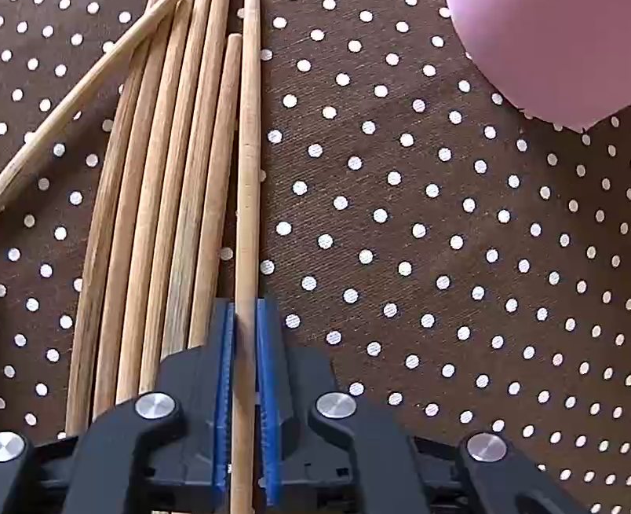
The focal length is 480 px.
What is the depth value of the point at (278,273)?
Close to 0.123 meters.
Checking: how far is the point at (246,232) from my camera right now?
Close to 0.121 meters.
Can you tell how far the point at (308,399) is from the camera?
It's 0.087 meters away.
